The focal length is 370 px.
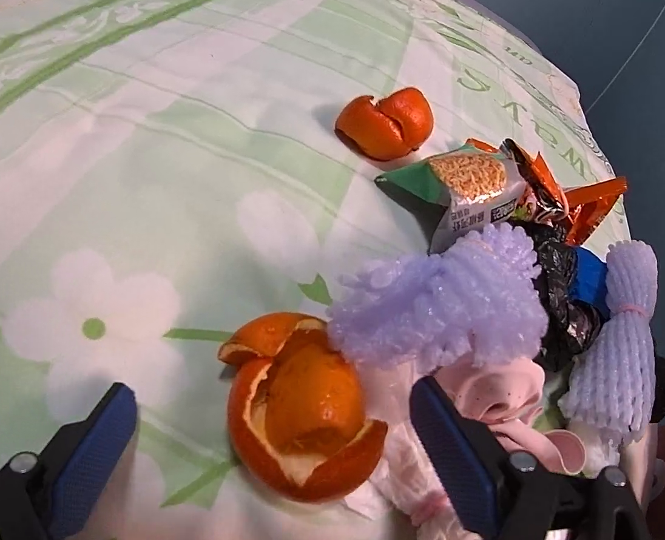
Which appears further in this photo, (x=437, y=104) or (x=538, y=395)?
(x=437, y=104)

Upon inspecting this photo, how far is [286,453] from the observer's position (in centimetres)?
9.4

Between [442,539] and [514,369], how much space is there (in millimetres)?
65

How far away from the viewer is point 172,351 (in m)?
0.124

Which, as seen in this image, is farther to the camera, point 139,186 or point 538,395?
point 139,186

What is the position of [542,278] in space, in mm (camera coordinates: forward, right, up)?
(179, 115, -4)

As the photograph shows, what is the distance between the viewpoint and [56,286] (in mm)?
116

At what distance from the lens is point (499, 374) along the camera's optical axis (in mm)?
120

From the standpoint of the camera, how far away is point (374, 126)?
8.56 inches

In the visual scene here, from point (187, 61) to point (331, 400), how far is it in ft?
0.837

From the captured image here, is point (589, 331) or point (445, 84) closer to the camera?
point (589, 331)

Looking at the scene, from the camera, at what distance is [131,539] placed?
8.4 cm

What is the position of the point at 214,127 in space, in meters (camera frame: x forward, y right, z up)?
(0.199, -0.066, 0.084)

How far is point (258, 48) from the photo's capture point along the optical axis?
0.276 meters

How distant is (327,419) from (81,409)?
0.083 meters

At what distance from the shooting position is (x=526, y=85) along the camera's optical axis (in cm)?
51.4

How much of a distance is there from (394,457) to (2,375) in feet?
0.471

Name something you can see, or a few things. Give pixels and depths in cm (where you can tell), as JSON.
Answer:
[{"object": "green-and-white flowered bedspread", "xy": [42, 163], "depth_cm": 14.2}, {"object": "green snack packet", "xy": [461, 187], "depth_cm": 18.7}, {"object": "lilac foam net", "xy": [443, 309]}]
